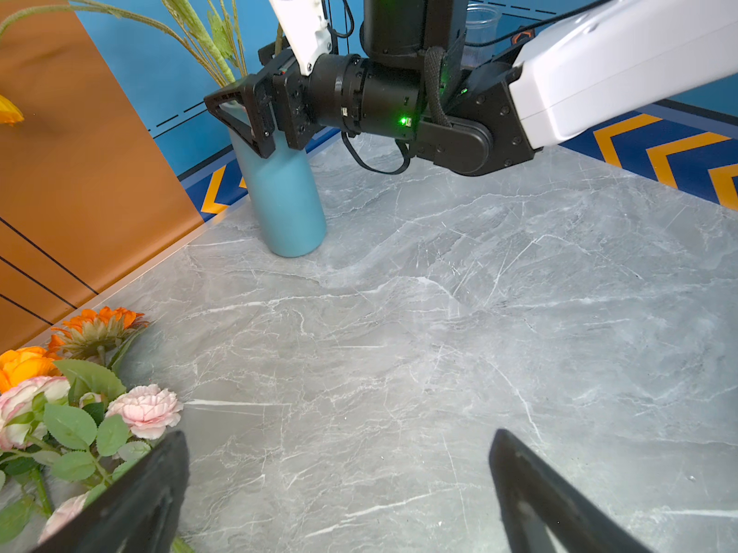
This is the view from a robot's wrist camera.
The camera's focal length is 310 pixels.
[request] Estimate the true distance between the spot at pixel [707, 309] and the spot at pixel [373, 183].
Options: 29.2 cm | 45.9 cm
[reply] 45.9 cm
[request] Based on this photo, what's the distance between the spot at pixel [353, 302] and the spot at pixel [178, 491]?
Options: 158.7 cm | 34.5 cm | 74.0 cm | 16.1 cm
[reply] 34.5 cm
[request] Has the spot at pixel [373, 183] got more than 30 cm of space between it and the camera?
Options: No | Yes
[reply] Yes
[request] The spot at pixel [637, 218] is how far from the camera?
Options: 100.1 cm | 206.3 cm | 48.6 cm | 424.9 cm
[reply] 48.6 cm
